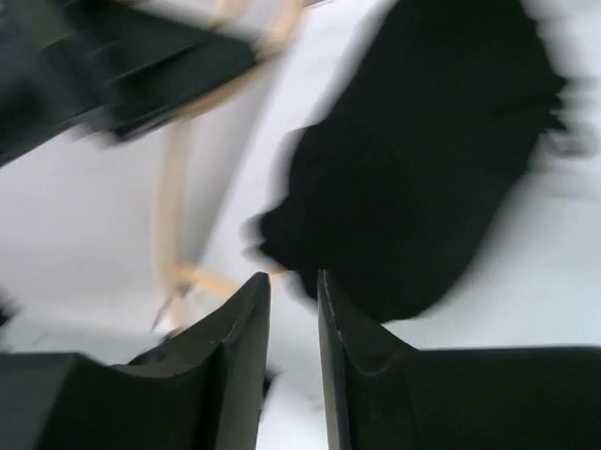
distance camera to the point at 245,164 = 854 mm
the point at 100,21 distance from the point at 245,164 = 669 mm
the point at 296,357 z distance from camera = 579 mm
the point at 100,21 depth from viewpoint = 185 mm
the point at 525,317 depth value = 386 mm
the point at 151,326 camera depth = 898 mm
